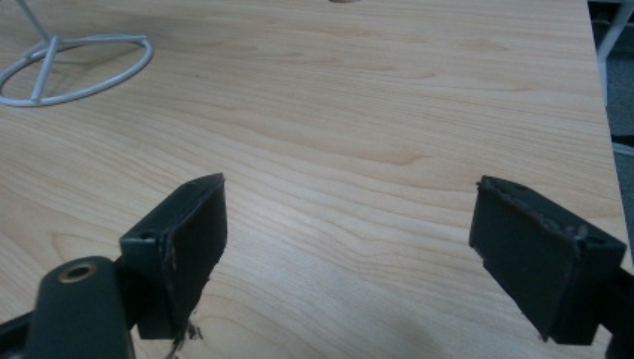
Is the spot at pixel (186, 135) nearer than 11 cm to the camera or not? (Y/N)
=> N
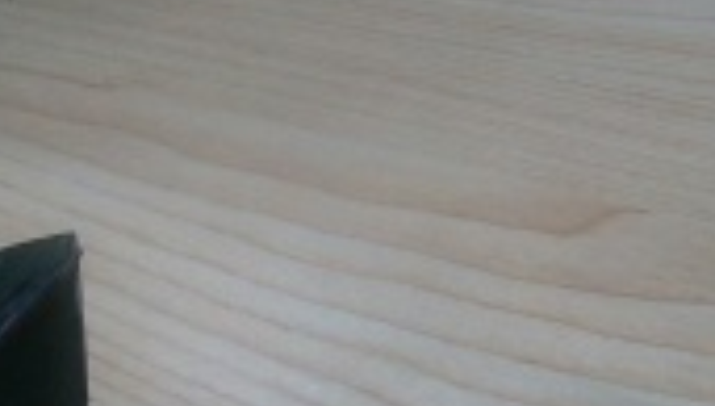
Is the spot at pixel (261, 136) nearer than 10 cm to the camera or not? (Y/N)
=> N
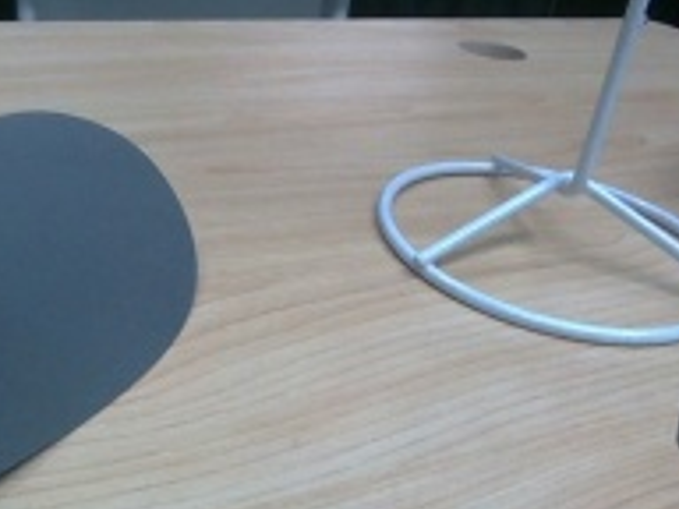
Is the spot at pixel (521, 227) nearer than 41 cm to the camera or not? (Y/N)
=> Y
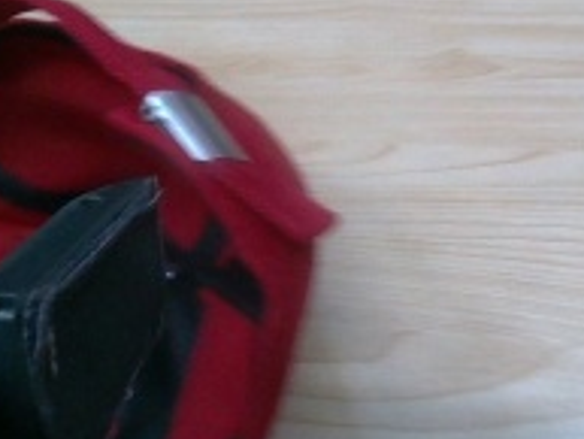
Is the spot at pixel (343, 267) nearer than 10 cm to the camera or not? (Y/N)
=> N
